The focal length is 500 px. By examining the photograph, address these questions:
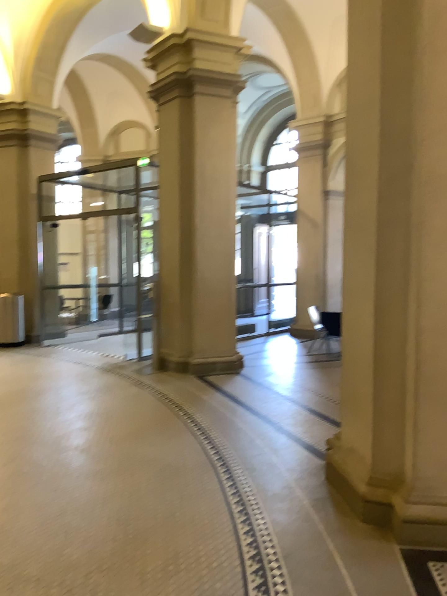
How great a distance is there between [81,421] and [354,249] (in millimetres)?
3156

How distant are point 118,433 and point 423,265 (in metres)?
3.09

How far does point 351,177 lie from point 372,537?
7.08ft

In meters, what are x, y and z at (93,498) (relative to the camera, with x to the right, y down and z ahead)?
(-0.86, 1.37, 3.28)

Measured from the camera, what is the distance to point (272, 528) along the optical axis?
2.91m

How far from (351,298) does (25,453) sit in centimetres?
286

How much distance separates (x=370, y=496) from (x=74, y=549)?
1.72m

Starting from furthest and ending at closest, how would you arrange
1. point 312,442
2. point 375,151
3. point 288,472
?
point 312,442, point 288,472, point 375,151

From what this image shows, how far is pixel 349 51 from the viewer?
3.23m

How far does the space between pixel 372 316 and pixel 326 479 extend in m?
1.31

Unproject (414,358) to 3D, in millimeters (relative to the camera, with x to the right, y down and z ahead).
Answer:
(1085, 379, 2799)

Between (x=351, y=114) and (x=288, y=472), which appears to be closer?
(x=351, y=114)

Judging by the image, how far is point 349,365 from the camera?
10.7 feet

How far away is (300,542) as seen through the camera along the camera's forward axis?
9.09 ft

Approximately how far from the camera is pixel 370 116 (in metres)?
2.97

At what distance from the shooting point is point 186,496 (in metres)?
3.31

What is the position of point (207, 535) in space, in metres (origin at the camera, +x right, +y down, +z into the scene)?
(-0.09, 1.39, 2.83)

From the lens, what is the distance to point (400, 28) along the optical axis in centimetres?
280

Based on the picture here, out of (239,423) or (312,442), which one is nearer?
(312,442)

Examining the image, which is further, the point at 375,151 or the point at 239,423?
the point at 239,423

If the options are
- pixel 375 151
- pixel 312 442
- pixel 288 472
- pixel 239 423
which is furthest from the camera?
pixel 239 423

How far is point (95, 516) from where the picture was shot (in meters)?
3.04

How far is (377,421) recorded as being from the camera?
9.88ft
